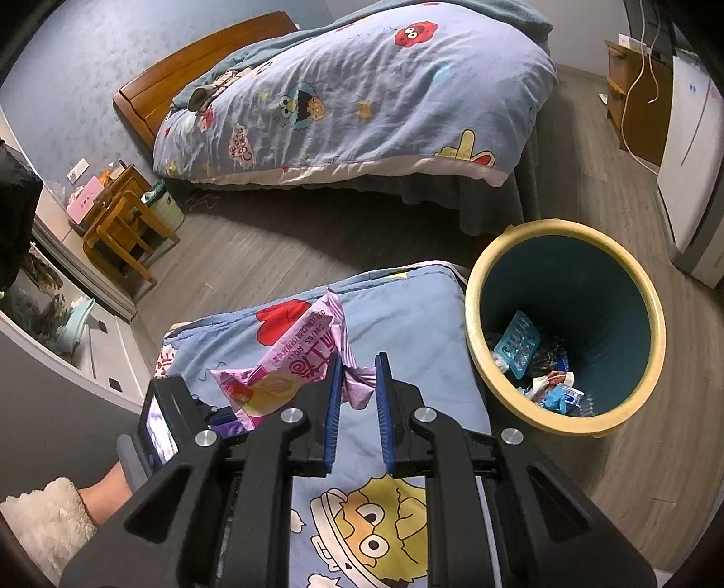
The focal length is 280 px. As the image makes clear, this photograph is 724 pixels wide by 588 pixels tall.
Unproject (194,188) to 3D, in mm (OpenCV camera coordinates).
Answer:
(-1059, -696, 1480)

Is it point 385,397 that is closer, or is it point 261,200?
point 385,397

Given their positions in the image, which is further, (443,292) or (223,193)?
(223,193)

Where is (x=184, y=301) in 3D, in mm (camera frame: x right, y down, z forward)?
(-665, 19, 916)

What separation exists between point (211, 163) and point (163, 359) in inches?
34.05

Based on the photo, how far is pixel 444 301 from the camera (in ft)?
1.029

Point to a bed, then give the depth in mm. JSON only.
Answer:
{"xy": [353, 100], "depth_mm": 419}

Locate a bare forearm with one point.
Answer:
[109, 489]

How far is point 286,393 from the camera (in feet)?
0.497

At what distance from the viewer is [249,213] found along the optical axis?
107.9cm

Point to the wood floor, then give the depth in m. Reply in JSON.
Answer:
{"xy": [272, 244], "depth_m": 0.896}

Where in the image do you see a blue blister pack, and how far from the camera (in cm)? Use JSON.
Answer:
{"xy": [518, 344], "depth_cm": 37.2}

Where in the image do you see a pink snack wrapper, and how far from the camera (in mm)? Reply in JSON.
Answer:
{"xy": [290, 362], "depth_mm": 142}

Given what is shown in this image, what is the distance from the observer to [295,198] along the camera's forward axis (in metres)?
1.002

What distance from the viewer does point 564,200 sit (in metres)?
0.621

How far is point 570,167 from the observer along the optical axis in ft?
2.248

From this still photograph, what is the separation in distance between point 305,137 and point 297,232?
1.194 ft

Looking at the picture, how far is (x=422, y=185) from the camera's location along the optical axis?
50.1 cm

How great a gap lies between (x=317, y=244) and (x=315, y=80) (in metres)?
0.473

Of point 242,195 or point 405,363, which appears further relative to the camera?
point 242,195

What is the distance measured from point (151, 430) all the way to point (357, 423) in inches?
8.01

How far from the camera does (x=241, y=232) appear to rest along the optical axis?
1018 millimetres
